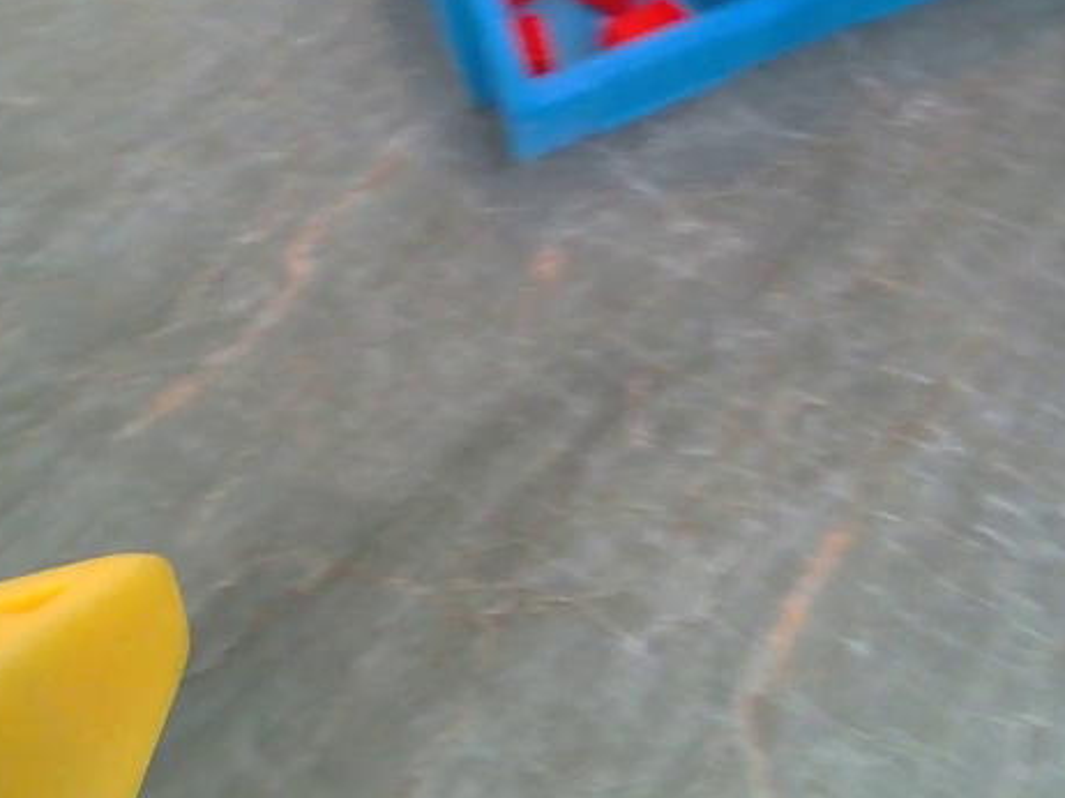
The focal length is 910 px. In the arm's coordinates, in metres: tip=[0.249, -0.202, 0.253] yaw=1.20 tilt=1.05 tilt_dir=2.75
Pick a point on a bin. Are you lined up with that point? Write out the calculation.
Bin: at (630, 91)
Going straight down, the gripper lands at: (611, 792)
Offset right in the picture ≈ 0.006 m
Offset up in the picture ≈ 0.274 m
Picture right, in the arm's axes = (cos(yaw), sin(yaw)) = (cos(1.20), sin(1.20)) = (0.362, 0.932)
Picture up, in the arm's axes = (-sin(yaw), cos(yaw)) = (-0.932, 0.362)
Move = offset right · picture right + offset up · picture up = 0.006 · (0.362, 0.932) + 0.274 · (-0.932, 0.362) = (-0.253, 0.105) m
New position = tip + move = (0.249, -0.202) + (-0.253, 0.105) = (-0.004, -0.097) m
Length of the move = √((-0.253)² + 0.105²) = 0.274 m
Lined up (within 0.02 m)? 0.274 ≥ 0.02, so no
